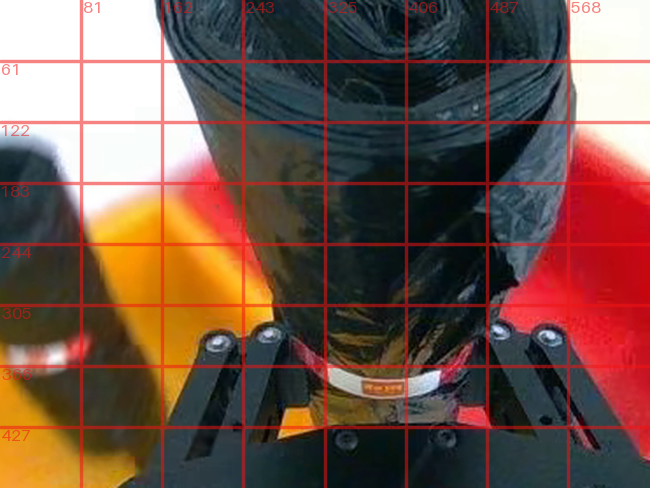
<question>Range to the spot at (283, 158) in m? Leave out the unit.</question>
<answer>0.085</answer>
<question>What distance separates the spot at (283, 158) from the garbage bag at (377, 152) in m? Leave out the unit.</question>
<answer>0.013</answer>
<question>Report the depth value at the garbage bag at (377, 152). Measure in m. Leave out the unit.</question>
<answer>0.079</answer>
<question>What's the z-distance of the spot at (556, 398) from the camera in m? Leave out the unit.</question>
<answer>0.144</answer>
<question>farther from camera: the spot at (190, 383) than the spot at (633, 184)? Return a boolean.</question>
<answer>False</answer>
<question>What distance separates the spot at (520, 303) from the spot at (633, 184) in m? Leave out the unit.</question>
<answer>0.087</answer>
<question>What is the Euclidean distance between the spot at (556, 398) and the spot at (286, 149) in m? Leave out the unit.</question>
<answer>0.091</answer>
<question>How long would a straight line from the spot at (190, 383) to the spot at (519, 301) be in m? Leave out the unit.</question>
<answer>0.268</answer>
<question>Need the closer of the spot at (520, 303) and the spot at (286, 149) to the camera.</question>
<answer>spot at (286, 149)</answer>
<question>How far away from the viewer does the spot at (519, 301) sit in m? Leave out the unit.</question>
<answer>0.378</answer>
